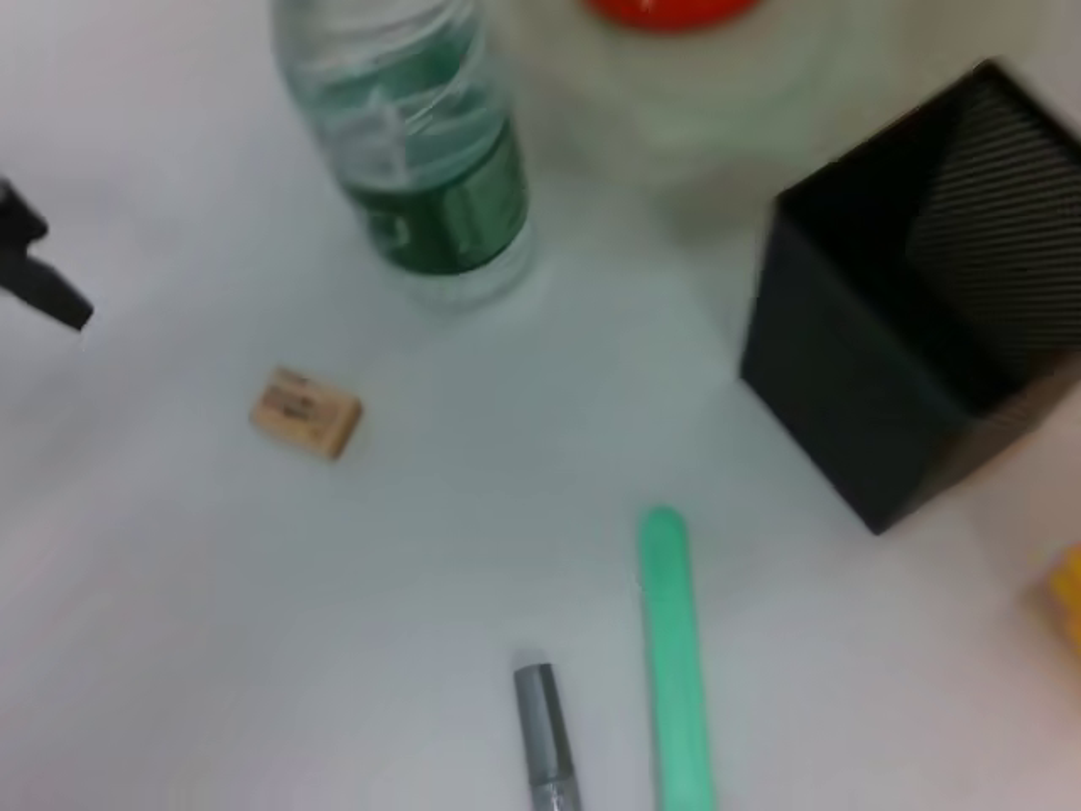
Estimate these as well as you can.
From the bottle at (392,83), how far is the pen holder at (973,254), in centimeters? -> 18.1cm
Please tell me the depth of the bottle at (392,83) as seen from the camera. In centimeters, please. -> 26.7cm
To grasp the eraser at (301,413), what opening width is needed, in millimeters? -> 23mm
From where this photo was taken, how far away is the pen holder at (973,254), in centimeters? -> 31.6cm
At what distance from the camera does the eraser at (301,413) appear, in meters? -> 0.350m
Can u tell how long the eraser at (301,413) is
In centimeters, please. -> 3.3cm
